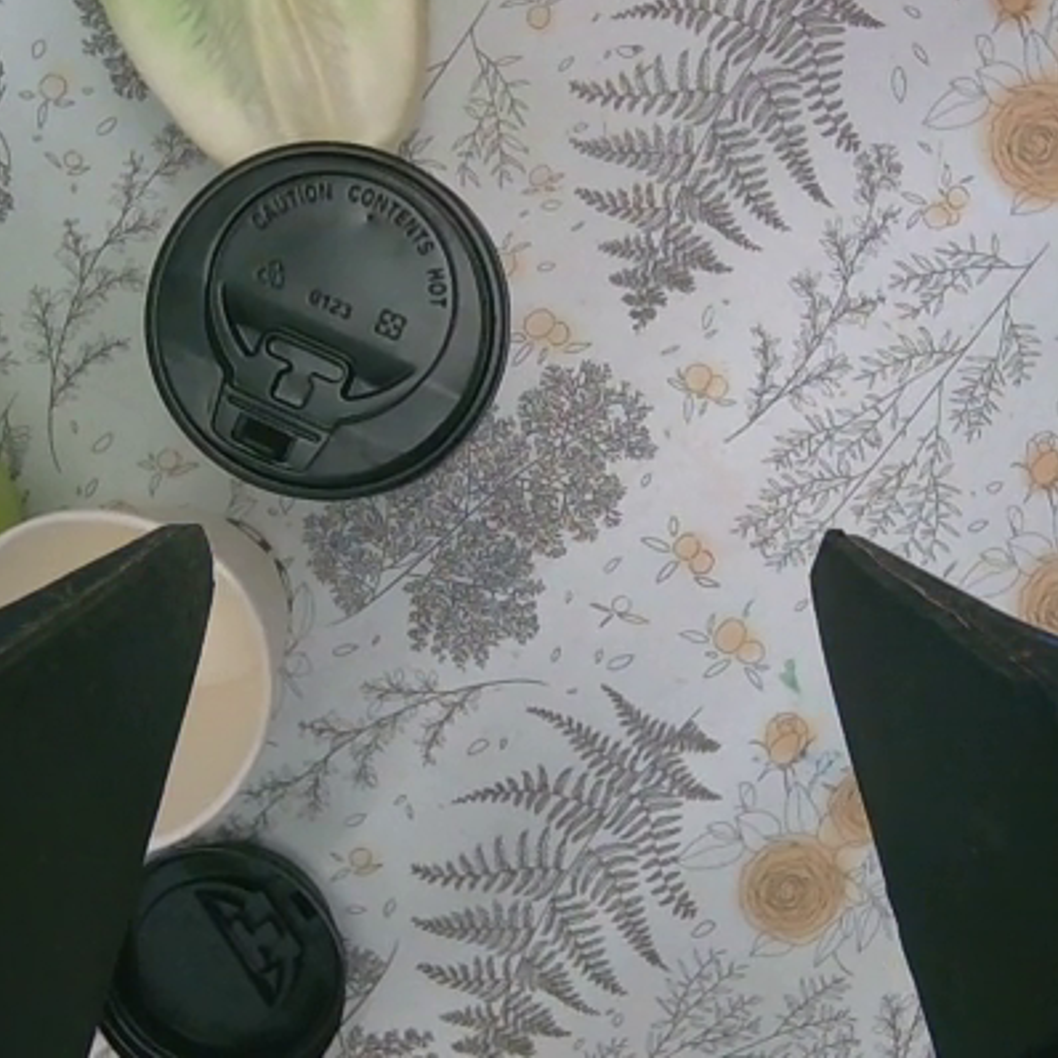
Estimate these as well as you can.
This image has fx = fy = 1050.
Question: Would you mind estimating how wide the black lid located at [325, 301] is, in cm? Number only.
Answer: 9

Question: How far from the camera would you say the black lid located at [325, 301] is, in cm? Number only.
Answer: 25

